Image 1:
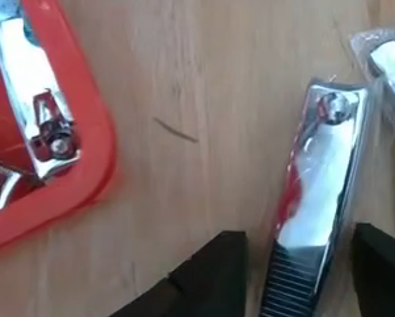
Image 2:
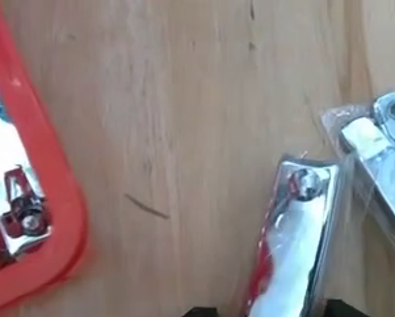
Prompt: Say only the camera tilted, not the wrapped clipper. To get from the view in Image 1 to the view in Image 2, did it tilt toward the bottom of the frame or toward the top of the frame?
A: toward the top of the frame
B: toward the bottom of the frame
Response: A

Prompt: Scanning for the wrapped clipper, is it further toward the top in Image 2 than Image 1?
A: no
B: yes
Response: A

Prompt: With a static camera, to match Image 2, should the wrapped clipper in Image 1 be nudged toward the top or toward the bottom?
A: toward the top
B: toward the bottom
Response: B

